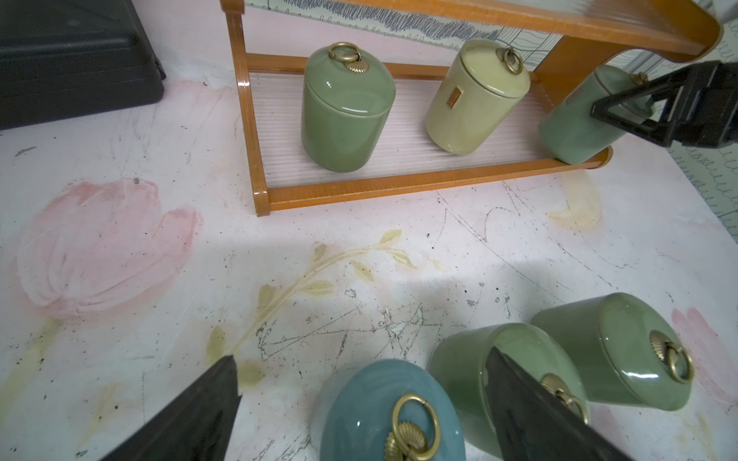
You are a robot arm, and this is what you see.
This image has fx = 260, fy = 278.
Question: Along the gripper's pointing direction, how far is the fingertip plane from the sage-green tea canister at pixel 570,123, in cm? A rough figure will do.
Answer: 28

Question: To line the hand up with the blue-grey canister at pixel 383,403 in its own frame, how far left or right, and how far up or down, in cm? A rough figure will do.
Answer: 1 right and 4 down

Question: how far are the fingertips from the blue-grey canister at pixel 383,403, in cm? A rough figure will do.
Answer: 4

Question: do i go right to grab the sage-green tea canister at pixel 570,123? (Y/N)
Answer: Y

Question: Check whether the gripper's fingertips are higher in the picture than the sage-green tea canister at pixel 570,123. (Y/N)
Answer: N

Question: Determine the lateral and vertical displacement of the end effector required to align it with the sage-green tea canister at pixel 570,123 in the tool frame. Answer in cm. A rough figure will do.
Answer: 26 right and 5 up

